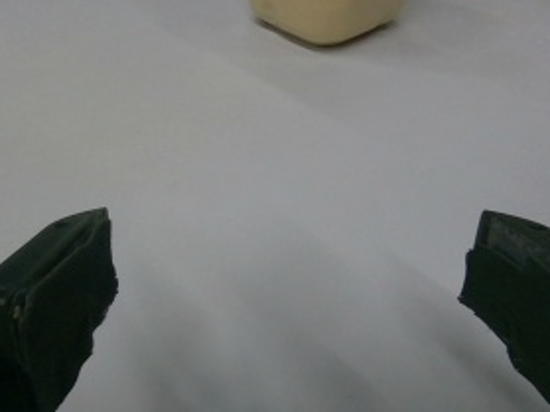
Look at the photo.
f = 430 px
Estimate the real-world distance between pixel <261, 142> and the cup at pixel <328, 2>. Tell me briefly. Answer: 0.099 metres or so.
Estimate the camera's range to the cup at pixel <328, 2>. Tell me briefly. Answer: 0.240 metres from the camera.
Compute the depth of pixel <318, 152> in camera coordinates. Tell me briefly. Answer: Around 0.196 metres.
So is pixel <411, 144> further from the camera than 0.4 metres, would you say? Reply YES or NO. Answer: NO.
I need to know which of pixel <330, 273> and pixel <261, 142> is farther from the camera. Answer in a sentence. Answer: Pixel <261, 142> sits farther back.
